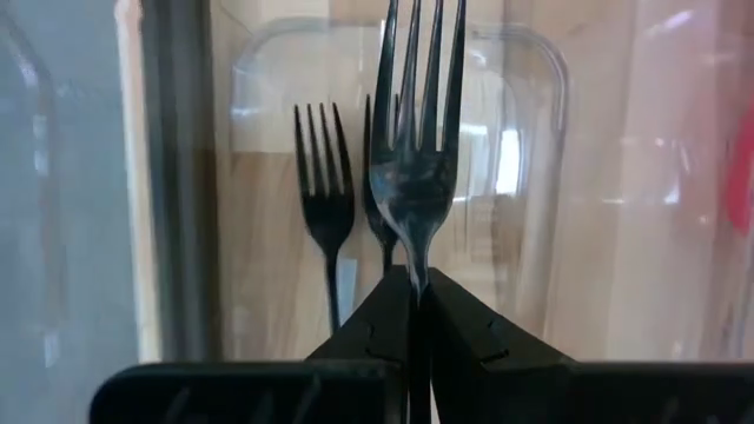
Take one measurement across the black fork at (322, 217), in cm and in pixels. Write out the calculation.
Real span ≈ 2.1 cm
Edge pixels: (306, 220), (354, 214)
Apparent span = √((354 - 306)² + (220 - 214)²) = 48 px
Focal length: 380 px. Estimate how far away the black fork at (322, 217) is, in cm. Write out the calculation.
Depth = focal length × real span / apparent span = 380 × 2.1 / 48 = 16.6 cm
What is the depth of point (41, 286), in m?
0.182
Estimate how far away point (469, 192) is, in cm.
17.0
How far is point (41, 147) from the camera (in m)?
0.173
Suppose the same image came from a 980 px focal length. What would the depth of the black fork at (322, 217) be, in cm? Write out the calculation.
Depth = focal length × real span / apparent span = 980 × 2.1 / 48 = 42.9 cm
